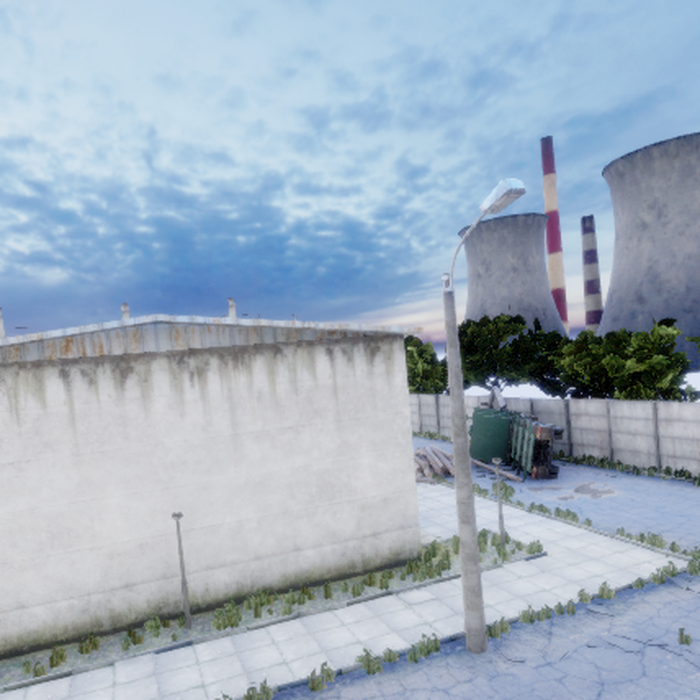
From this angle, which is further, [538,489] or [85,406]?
[538,489]

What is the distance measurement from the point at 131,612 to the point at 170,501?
3.37 meters

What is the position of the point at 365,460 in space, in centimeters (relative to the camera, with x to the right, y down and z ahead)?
(46, 382, 1747)

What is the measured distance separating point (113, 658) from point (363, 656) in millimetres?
6618

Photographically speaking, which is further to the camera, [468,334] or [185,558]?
[468,334]

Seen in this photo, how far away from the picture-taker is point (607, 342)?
3487cm

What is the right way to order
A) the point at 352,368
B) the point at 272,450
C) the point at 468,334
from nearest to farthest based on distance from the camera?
the point at 272,450 < the point at 352,368 < the point at 468,334

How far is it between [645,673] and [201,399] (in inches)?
501

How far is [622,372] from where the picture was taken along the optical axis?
105ft

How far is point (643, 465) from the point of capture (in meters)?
29.4

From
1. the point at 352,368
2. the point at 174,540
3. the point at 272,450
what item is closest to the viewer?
the point at 174,540

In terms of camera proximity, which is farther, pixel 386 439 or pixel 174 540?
pixel 386 439

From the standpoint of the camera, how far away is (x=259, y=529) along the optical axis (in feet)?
51.9

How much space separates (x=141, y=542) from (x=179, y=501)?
1561 millimetres

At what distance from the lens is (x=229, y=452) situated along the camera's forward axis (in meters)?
15.6

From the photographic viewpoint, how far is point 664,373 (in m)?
29.8

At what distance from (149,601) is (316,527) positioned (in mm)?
5517

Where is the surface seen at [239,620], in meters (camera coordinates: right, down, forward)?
(-3.21, 7.88, 14.24)

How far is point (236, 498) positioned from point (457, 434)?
23.9 ft

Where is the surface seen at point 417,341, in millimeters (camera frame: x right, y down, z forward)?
(6575, -517, 53930)

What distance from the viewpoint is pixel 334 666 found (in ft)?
38.9

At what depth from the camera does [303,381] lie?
1677 cm

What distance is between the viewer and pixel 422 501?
85.3ft
